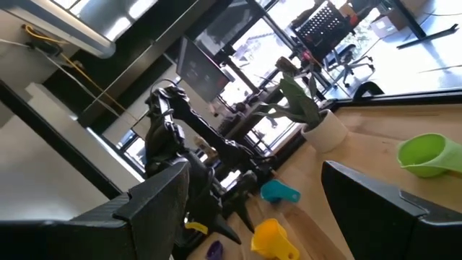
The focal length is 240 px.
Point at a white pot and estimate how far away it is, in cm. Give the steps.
Location: (325, 136)
Edges: (310, 144), (338, 120)
Size in the image = sqrt((338 - 310)^2 + (144 - 120)^2) = 37 px
True size: about 9.5 cm
Depth = focal length * true size / size in the image = 240 * 9.5 / 37 = 61.6 cm
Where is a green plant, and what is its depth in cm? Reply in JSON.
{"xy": [300, 110], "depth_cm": 60.3}
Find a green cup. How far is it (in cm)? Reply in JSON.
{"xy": [442, 161], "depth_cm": 30.0}
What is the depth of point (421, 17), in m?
3.179
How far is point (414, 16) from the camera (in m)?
3.106
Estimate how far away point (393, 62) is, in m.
2.967
